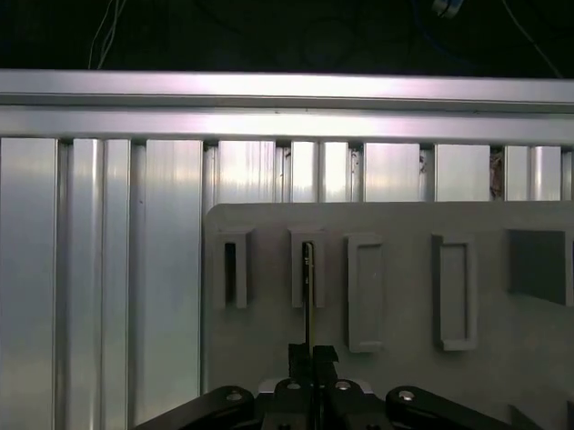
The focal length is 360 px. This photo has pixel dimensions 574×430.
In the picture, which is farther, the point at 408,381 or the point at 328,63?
the point at 328,63

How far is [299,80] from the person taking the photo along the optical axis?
7.82 inches

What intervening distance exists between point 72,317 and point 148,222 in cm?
6.8

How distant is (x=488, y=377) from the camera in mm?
190

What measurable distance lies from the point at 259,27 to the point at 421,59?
475 millimetres

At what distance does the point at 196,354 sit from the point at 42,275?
0.313 feet

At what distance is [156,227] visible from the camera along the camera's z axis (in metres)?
0.197

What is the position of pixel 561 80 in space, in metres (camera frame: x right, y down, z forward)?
(0.154, -0.075, 0.201)

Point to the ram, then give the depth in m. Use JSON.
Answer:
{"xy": [308, 287], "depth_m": 0.168}

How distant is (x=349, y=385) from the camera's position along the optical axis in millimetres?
111

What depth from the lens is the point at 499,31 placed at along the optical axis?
3.440 feet

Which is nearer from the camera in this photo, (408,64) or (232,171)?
(232,171)

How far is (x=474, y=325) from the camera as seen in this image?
0.180 meters

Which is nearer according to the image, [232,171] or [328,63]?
[232,171]

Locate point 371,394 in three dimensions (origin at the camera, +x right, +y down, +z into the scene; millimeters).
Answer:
(25, 53, 105)

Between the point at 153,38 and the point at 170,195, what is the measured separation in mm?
1022

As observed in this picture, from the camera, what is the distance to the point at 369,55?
1.037 m

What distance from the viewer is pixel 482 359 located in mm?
190
